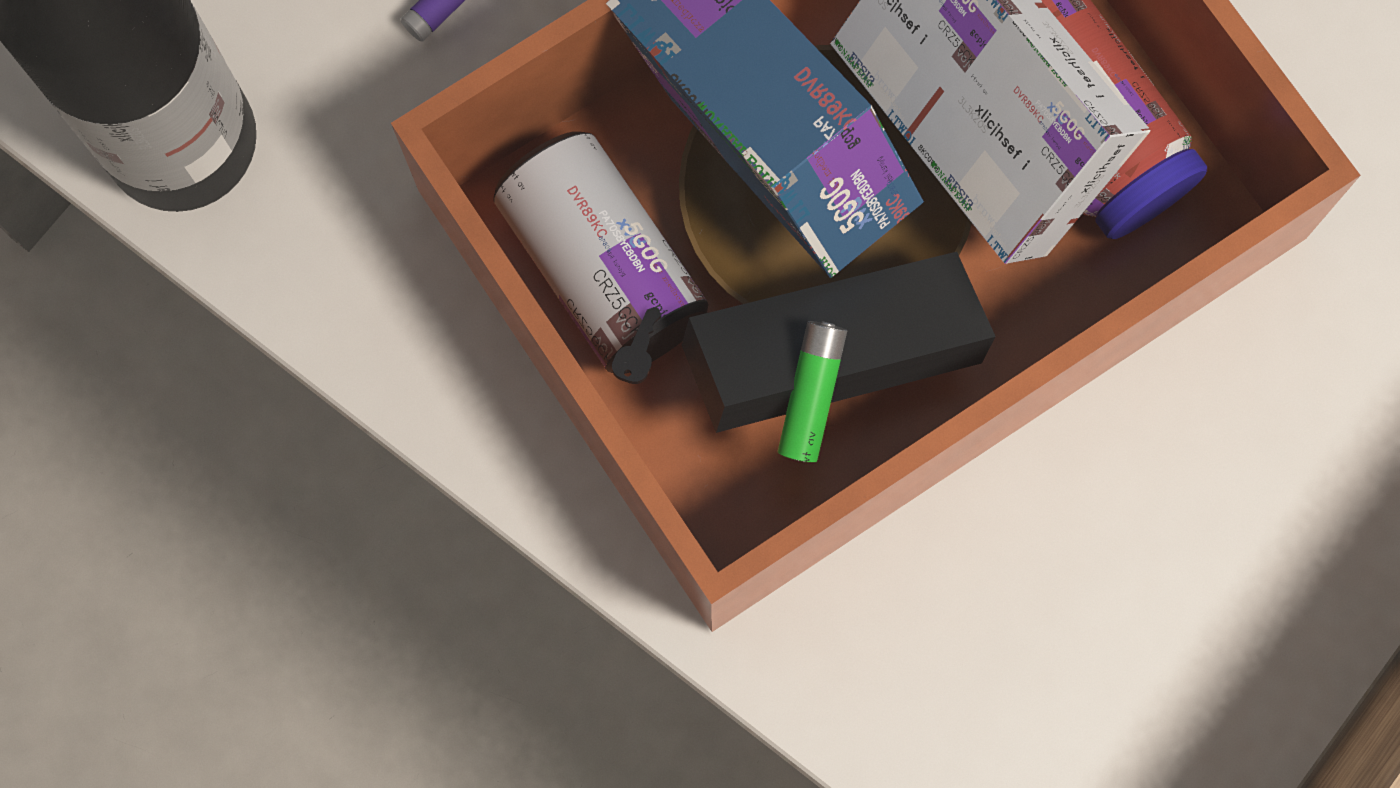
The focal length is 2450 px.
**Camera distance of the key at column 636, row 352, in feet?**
4.2

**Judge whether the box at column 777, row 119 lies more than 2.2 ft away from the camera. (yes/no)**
Yes.

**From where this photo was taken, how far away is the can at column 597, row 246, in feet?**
4.3

